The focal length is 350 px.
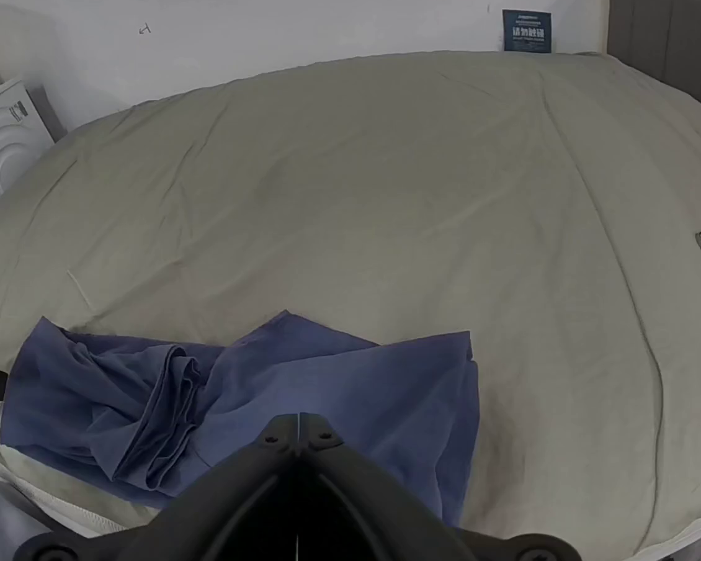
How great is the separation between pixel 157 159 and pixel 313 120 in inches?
12.55

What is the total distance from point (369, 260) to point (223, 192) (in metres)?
0.251

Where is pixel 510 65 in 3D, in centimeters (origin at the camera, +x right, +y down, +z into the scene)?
(41.4, -51.8, 71.5)

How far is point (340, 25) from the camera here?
3.026 ft

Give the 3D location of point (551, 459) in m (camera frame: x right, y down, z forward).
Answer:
(0.148, 0.127, 0.209)

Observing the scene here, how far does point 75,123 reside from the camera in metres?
1.137

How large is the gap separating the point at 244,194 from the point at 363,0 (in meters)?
0.867

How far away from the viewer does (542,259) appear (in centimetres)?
32.5

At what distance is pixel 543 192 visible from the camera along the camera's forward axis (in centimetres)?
38.6

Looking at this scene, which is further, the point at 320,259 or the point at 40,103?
the point at 40,103

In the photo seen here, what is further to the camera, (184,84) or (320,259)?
(184,84)

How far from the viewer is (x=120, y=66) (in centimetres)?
97.5

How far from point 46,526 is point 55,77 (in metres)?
1.638

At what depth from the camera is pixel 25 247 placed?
47.4cm

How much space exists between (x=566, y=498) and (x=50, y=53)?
6.146 feet

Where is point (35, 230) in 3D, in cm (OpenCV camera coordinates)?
(-63.0, -9.8, 50.9)

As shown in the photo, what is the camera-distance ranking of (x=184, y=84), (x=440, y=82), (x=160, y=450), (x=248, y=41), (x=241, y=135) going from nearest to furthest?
(x=160, y=450)
(x=241, y=135)
(x=440, y=82)
(x=248, y=41)
(x=184, y=84)

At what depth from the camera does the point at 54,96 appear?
1021 millimetres

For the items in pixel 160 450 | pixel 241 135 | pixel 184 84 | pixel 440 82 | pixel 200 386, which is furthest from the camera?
pixel 184 84

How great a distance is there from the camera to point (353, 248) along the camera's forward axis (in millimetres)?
361

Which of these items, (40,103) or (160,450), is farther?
(40,103)

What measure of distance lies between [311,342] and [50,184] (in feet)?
2.834

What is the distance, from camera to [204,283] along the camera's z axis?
13.90 inches
